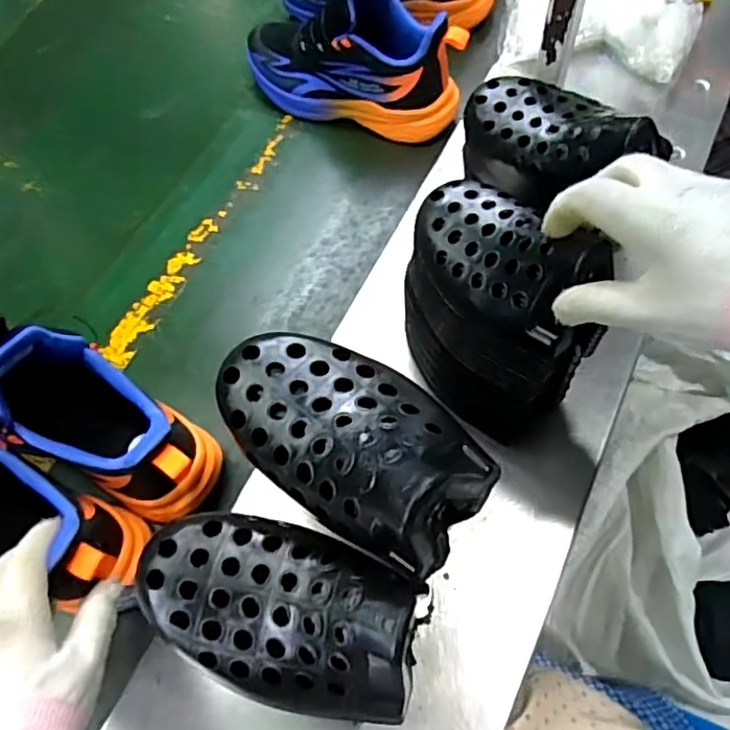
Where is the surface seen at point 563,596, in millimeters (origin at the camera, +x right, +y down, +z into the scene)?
(246, 287, 762)

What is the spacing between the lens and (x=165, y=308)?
23.15 inches

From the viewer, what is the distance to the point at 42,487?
40.3 cm

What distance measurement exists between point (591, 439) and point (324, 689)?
0.293m

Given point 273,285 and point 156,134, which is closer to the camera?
point 273,285

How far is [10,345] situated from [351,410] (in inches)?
9.32

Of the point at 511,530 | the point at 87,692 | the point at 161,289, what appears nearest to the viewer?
the point at 87,692

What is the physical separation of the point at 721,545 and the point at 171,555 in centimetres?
85.1

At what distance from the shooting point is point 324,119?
2.289 feet

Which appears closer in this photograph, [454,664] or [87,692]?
[87,692]

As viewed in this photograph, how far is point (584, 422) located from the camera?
494mm

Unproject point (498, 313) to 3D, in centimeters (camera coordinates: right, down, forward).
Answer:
(8.2, -3.1, 38.3)

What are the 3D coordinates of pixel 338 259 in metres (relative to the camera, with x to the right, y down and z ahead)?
(-0.025, -0.101, 0.605)

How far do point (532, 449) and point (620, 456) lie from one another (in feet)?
0.981

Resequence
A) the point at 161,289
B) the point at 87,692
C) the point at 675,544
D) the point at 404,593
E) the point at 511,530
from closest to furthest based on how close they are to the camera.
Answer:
the point at 404,593, the point at 87,692, the point at 511,530, the point at 161,289, the point at 675,544

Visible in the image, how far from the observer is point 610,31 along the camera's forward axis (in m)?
0.689

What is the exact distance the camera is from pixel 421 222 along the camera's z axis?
1.385 feet

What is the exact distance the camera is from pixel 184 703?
0.410m

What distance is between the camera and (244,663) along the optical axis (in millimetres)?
298

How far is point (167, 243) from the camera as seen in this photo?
2.107 feet

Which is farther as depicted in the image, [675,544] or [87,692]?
[675,544]

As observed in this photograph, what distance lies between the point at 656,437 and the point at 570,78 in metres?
0.431

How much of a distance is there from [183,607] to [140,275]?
40.5cm
